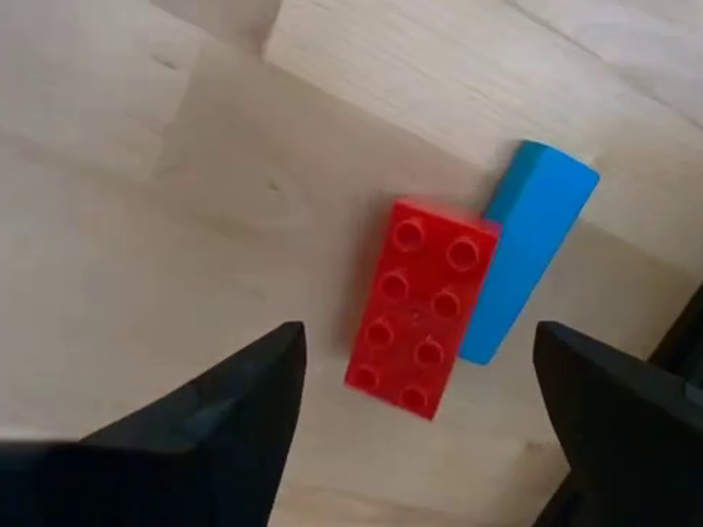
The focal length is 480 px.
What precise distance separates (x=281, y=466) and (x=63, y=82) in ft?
0.385

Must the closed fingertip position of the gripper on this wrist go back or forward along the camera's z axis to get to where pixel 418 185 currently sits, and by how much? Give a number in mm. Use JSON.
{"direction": "forward", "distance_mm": 49}

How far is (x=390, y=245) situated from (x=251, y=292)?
0.053 m

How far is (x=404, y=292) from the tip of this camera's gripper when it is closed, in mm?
35

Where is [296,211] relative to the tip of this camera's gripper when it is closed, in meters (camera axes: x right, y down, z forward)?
(-0.036, -0.035, 0.047)

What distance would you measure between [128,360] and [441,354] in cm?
10.6

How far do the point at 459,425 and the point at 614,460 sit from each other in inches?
4.90

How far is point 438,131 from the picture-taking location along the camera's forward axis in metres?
0.151

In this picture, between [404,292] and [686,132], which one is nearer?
[404,292]

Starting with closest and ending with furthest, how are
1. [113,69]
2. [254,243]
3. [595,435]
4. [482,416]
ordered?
[595,435] < [113,69] < [254,243] < [482,416]

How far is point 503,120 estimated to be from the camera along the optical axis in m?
0.152

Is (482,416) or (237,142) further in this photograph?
(482,416)

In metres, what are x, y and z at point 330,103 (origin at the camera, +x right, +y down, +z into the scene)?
(-0.006, -0.048, 0.144)

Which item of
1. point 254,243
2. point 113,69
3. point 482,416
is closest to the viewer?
point 113,69

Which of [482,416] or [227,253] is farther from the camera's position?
[482,416]

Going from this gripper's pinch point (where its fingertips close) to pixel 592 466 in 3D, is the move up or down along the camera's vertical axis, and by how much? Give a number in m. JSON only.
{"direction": "down", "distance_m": 0.020}

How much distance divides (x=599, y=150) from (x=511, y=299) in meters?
0.061

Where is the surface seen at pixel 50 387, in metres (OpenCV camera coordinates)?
(-0.101, 0.042, 0.166)

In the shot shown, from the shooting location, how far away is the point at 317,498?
0.202m

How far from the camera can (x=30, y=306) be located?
0.508ft

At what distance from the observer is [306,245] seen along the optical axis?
159mm

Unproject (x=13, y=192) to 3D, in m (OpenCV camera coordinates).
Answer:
(-0.096, -0.020, 0.142)

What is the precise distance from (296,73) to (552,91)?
0.270ft

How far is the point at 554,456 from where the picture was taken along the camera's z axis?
213 mm

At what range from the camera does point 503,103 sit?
0.150 metres

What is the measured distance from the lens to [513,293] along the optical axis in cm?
15.9

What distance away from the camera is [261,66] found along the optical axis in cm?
13.8
